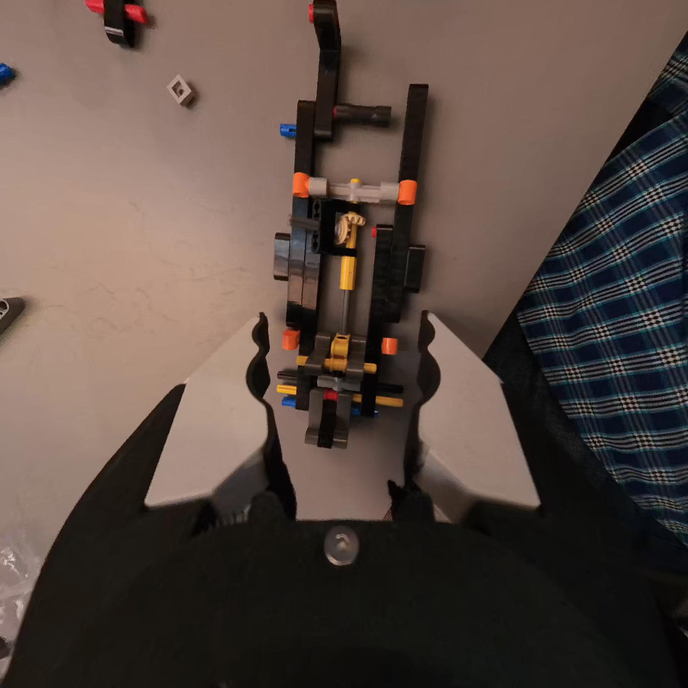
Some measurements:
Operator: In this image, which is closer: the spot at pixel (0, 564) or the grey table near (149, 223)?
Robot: The grey table near (149, 223).
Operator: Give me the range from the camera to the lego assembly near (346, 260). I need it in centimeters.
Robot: 14.3 centimeters.
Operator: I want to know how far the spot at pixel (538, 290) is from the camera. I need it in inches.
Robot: 7.3 inches.
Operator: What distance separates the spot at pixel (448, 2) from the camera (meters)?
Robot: 0.123 meters.
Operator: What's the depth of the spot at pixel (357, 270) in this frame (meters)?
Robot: 0.153 meters.
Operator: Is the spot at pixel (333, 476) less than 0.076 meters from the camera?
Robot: No.
